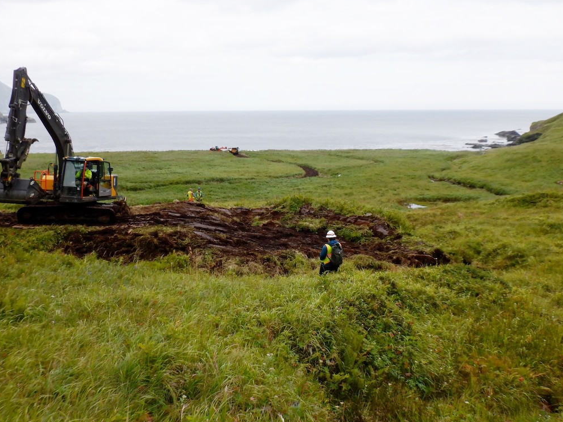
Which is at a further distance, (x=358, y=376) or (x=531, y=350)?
(x=531, y=350)

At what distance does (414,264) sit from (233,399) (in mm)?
11683

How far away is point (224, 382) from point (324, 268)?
722 cm

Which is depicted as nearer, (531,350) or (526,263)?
(531,350)

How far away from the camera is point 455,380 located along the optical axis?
744 cm

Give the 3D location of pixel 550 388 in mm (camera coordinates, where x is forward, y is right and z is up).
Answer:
(7303, 5356, -3532)

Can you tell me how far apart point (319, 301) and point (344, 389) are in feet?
7.39

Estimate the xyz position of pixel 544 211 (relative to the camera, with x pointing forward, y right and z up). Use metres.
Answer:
(24.59, 17.55, -0.04)

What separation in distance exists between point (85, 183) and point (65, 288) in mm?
9613

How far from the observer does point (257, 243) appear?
55.6ft

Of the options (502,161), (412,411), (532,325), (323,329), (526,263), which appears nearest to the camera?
(412,411)

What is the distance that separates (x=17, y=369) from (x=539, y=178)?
46857 mm

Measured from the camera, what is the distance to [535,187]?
36564mm

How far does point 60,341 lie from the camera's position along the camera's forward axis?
17.9ft

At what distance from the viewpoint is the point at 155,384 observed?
4.95 meters

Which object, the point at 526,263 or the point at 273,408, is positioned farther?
the point at 526,263

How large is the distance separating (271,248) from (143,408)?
1183cm

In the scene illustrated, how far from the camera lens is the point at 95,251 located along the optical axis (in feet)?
43.5

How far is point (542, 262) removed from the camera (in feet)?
50.0

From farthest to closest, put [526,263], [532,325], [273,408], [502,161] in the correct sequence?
[502,161] → [526,263] → [532,325] → [273,408]

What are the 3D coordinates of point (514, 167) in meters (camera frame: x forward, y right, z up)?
(45.52, 28.77, 5.42)

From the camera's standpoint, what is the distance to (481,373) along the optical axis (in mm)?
7646

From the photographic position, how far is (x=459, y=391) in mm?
7200
